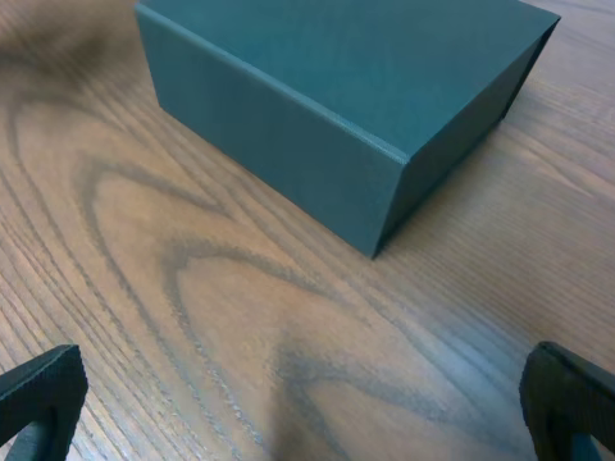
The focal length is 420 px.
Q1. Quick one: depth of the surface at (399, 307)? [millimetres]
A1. 232

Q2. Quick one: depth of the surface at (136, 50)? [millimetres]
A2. 361

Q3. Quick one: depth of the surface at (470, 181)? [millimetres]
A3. 294

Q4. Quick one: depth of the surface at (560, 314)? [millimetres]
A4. 238

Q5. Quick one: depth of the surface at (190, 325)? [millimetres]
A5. 216

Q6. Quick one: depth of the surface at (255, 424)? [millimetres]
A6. 191

